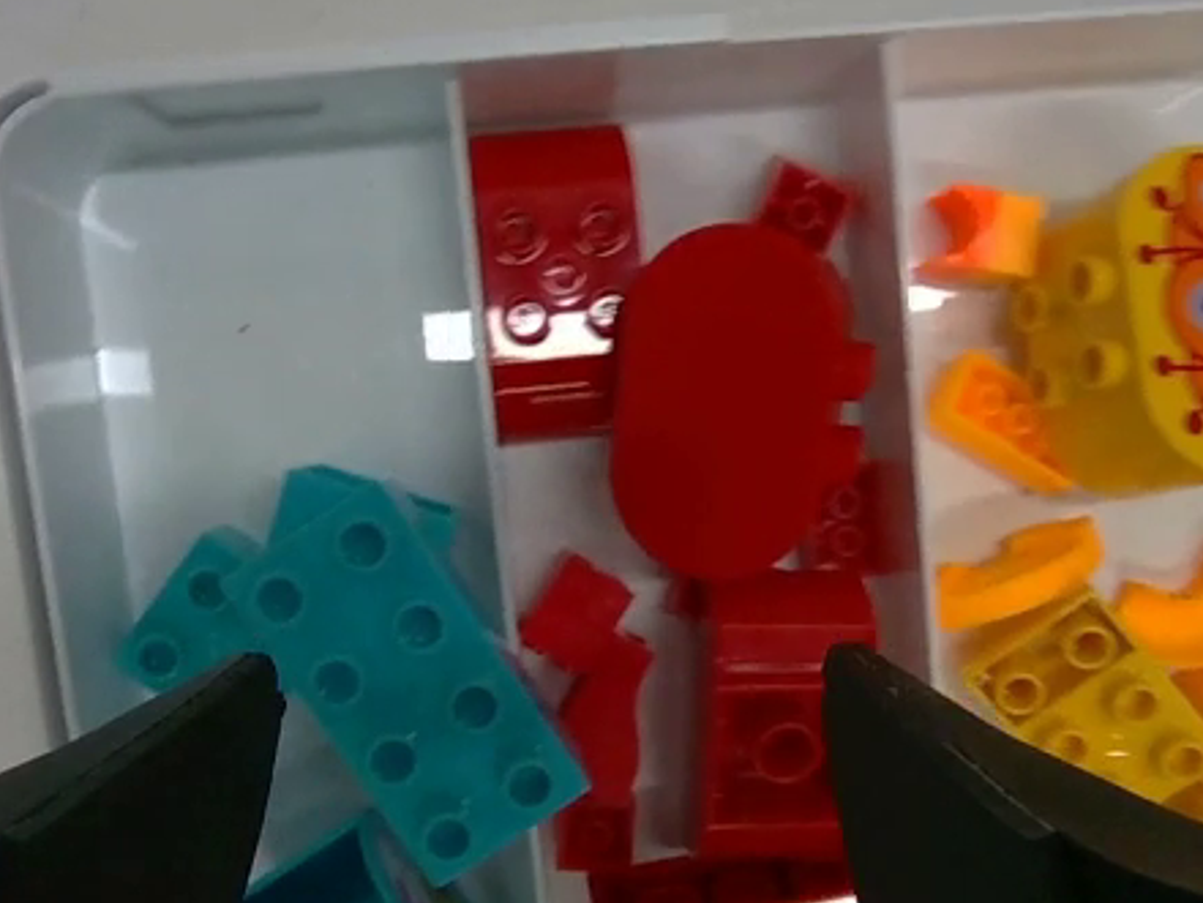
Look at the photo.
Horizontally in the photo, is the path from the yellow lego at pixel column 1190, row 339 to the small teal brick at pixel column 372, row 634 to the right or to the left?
left
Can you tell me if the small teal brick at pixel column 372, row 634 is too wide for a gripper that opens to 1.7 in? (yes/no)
no
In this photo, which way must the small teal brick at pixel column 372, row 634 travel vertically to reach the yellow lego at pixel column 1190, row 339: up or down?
up
